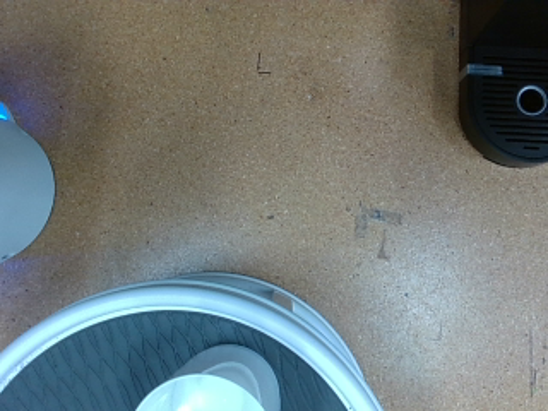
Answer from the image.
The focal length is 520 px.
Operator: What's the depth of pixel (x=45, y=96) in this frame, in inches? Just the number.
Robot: 20.9
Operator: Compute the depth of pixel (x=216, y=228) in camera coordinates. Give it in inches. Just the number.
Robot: 20.2
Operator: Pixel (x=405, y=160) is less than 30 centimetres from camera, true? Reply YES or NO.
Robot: NO
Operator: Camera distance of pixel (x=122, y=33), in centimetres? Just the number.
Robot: 53.6
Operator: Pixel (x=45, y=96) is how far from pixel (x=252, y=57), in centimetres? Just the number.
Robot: 21.2
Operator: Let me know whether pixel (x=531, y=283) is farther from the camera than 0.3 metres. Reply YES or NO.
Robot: YES
